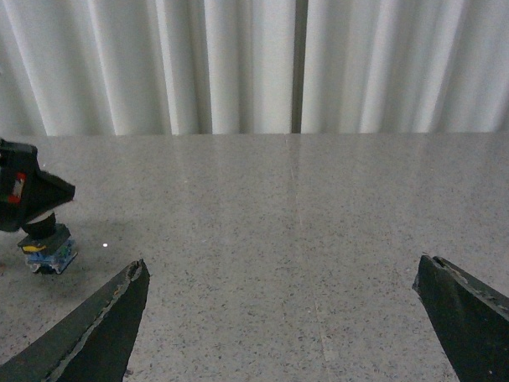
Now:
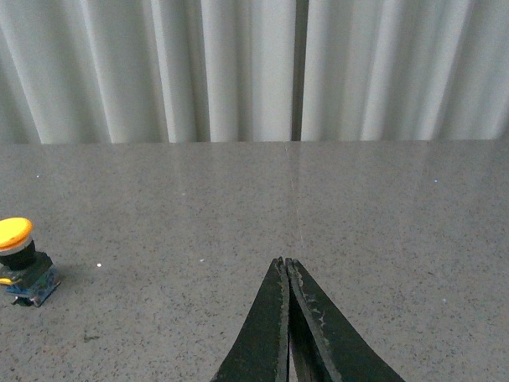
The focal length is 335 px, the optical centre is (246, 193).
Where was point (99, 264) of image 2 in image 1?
[105, 244]
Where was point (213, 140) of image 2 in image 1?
[215, 132]
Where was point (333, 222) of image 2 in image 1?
[331, 207]
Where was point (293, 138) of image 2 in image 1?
[294, 131]
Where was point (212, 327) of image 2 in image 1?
[214, 299]
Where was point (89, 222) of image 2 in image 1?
[95, 207]
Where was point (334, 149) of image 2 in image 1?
[333, 140]
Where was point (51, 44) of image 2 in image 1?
[57, 38]
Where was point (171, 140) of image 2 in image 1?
[174, 132]
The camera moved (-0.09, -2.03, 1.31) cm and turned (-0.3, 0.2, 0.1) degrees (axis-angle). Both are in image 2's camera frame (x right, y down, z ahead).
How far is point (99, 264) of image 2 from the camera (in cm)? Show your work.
In image 1: (105, 244)
Lens distortion: small
Without the rotation = (105, 244) rotated by (0.3, -0.2, -0.1) degrees = (104, 243)
Shift in y = 243 - 264 = -21 px
Pixels from centre = 243 - 193 = 50 px
Depth = (focal length · move down - pixels from centre · move ahead) / shift = (335 · (-2.03) - 50 · 1.31) / (-21) = (-680.05 - 65.5) / (-21) = -745.55 / (-21) = 35.5 cm
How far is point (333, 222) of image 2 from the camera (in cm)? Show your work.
In image 1: (331, 207)
Lens distortion: small
Without the rotation = (331, 207) rotated by (0.3, -0.2, -0.1) degrees = (330, 205)
Shift in y = 205 - 222 = -17 px
Pixels from centre = 205 - 193 = 12 px
Depth = (focal length · move down - pixels from centre · move ahead) / shift = (335 · (-2.03) - 12 · 1.31) / (-17) = (-680.05 - 15.72) / (-17) = -695.77 / (-17) = 40.9 cm
